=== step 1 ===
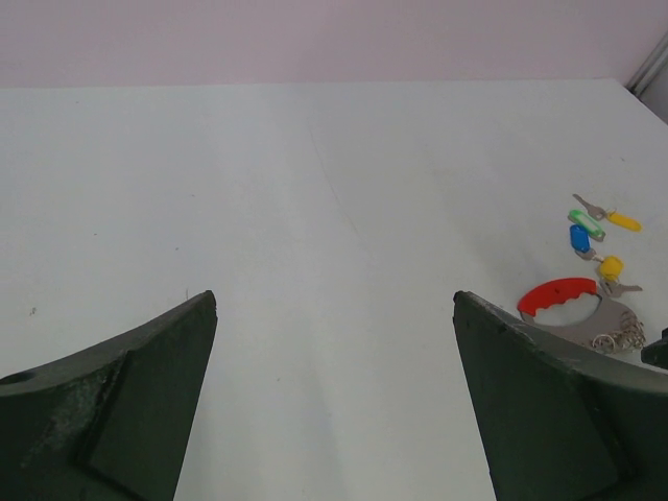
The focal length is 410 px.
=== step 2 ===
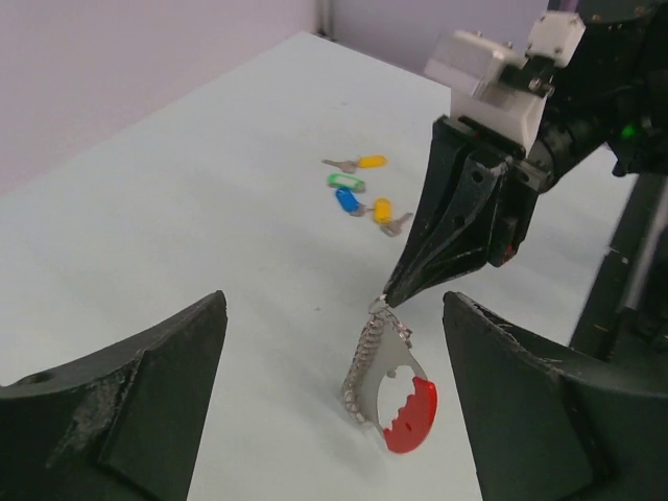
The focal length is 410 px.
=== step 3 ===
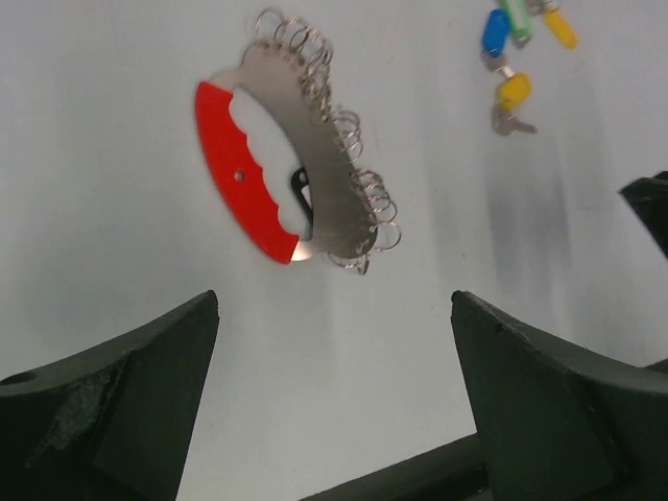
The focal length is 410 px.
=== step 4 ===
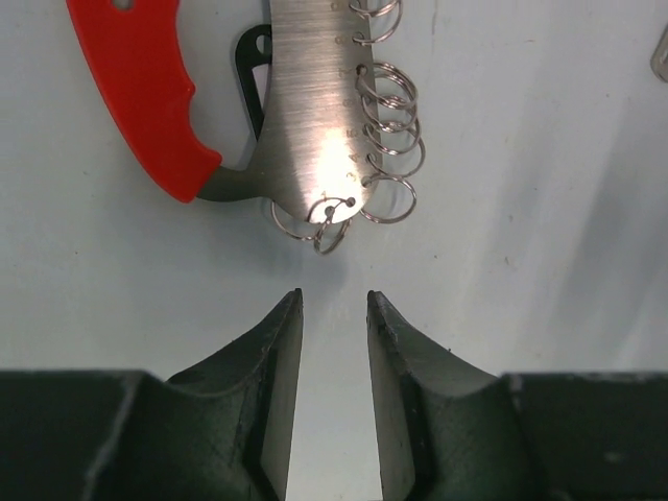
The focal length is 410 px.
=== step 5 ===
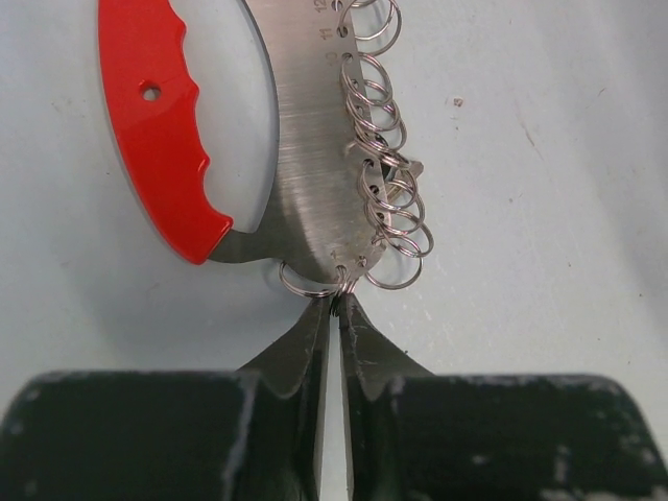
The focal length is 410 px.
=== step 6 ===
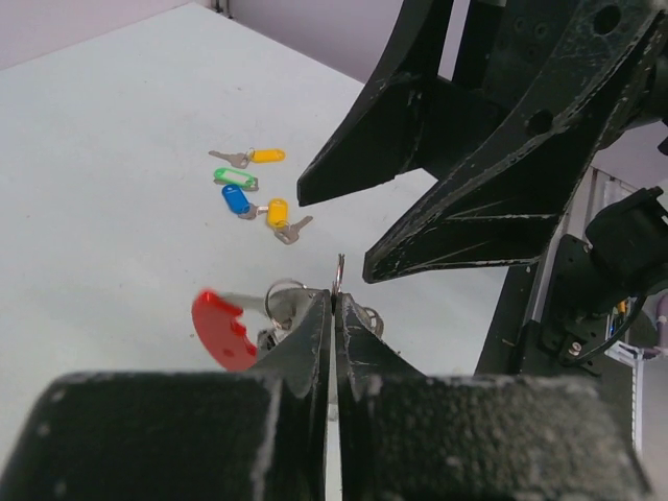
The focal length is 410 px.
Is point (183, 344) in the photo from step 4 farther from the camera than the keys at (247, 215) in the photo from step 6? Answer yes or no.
no
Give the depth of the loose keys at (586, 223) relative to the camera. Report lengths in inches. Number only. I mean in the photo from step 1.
21.7
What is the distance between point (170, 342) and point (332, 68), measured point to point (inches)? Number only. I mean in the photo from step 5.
4.6
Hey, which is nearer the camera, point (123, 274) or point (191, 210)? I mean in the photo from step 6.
point (123, 274)
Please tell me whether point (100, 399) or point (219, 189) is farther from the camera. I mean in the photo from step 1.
point (219, 189)
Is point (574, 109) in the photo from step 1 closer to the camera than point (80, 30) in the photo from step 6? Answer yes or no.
no
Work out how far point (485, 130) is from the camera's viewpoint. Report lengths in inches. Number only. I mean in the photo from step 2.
9.8
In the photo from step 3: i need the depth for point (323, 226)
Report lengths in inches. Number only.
10.4
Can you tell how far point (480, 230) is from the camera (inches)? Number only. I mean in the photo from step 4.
7.3
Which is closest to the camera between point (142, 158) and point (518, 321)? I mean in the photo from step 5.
point (142, 158)
